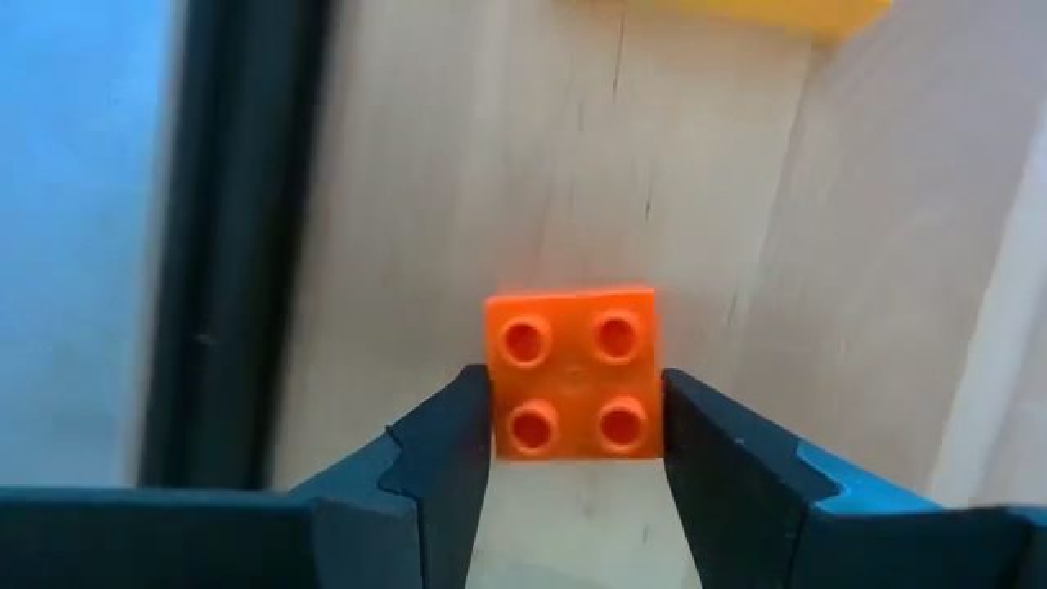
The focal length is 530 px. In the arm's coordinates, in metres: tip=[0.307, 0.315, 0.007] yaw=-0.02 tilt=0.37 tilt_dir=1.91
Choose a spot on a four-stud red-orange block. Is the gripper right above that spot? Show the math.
Four-stud red-orange block: pixel (573, 341)
Where the gripper would land: (576, 393)
Error right in the image ≈ 0.000 m
Error up in the image ≈ 0.012 m
Image right, in the arm's axes = (cos(yaw), sin(yaw)) = (cos(-0.02), sin(-0.02)) = (1.000, -0.020)
Image up, in the arm's axes = (-sin(yaw), cos(yaw)) = (0.020, 1.000)
Move = error right × image right + error up × image up = 0.000 × (1.000, -0.020) + 0.012 × (0.020, 1.000) = (0.000, 0.012) m
Goal = tip + move = (0.307, 0.315) + (0.000, 0.012) = (0.307, 0.327) m
Length of the move = √(0.000² + 0.012²) = 0.012 m
Lined up (within 0.02 m)? 0.012 < 0.02, so yes
